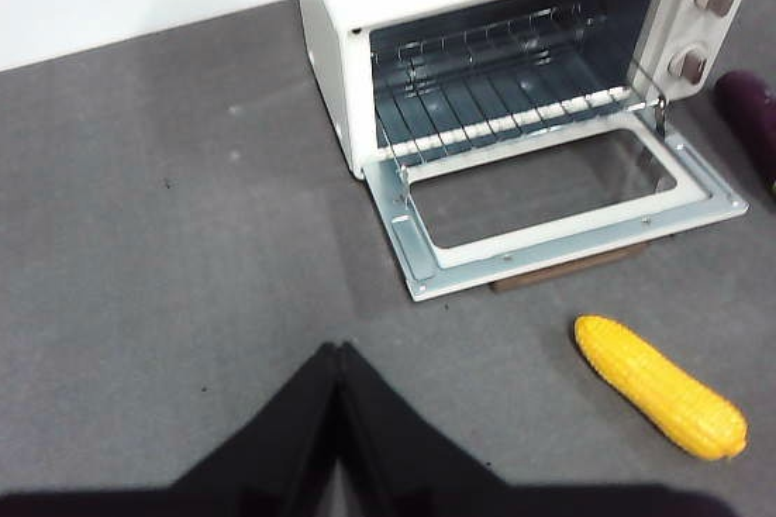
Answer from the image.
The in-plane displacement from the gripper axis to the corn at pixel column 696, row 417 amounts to 24.5 cm to the right and 19.9 cm down.
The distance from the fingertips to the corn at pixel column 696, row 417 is 41.1 cm.
